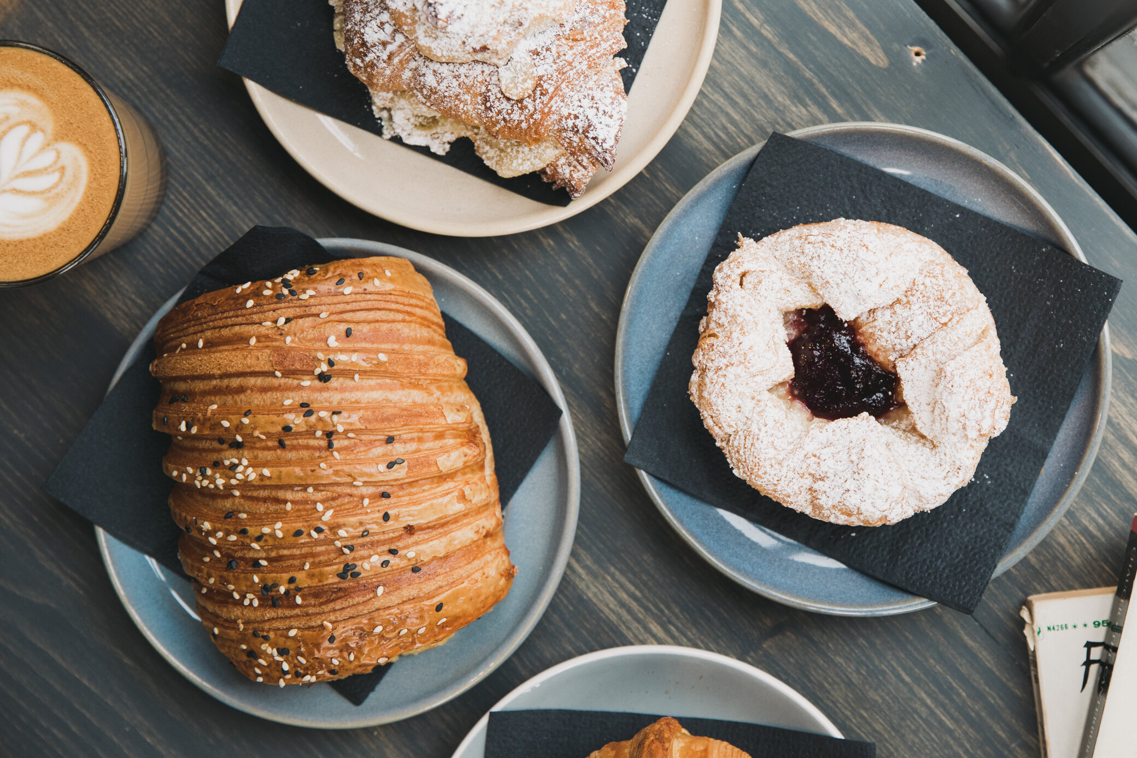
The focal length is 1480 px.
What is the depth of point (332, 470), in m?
0.461
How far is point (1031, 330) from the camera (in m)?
0.494
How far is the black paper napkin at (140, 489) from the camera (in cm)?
48.3
